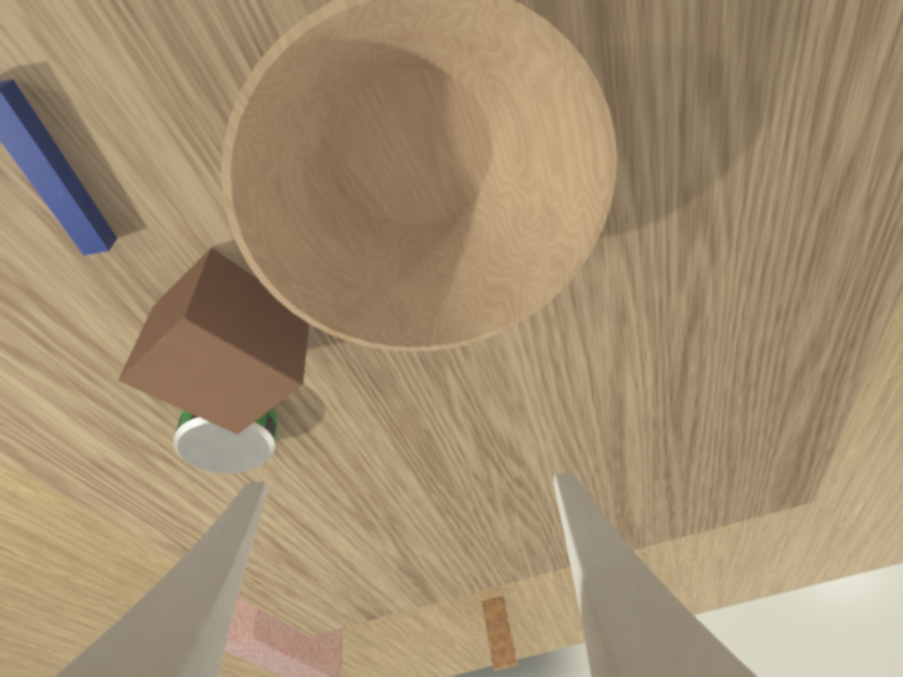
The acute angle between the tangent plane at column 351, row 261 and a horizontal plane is 57°.
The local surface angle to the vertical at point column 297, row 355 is 0°.
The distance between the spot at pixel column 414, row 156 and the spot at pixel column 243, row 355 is 7 in.
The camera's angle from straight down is 43°.
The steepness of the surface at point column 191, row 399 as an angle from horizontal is 0°.
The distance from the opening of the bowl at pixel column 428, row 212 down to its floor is 3 in.
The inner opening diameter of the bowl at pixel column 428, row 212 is 8 in.
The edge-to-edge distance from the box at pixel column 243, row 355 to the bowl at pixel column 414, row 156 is 2 in.
